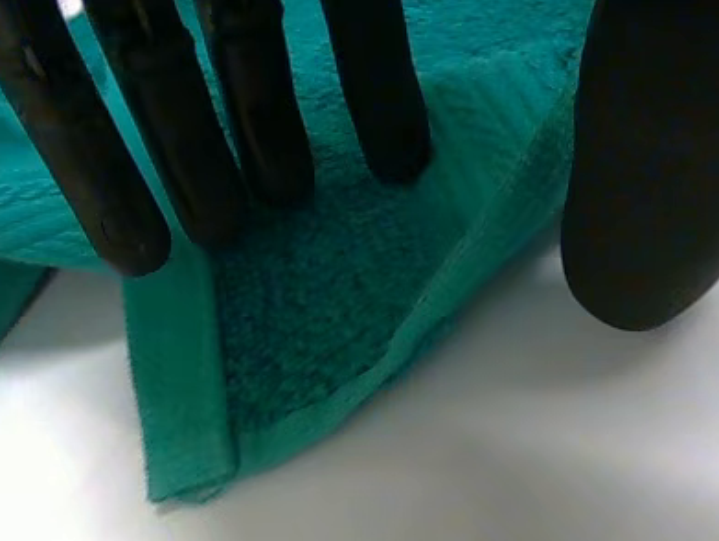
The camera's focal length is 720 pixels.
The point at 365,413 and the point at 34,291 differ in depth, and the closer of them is the point at 365,413.
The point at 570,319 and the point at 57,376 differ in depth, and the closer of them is the point at 570,319.
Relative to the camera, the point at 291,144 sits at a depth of 6 in.
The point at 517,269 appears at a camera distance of 5 in.
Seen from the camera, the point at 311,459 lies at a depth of 5 in.
